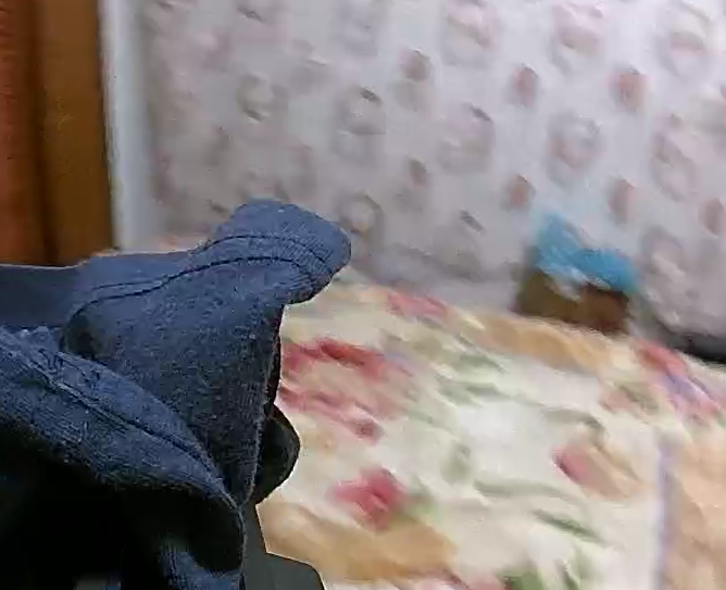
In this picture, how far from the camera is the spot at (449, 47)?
1.80 m, roughly.

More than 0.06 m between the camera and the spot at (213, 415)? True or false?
True.

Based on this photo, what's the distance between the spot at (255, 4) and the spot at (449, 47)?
I'd say 0.57 m.

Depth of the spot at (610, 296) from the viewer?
Looks like 1.81 m.

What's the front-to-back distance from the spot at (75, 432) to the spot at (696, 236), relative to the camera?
The spot at (696, 236) is 1.69 m farther back.

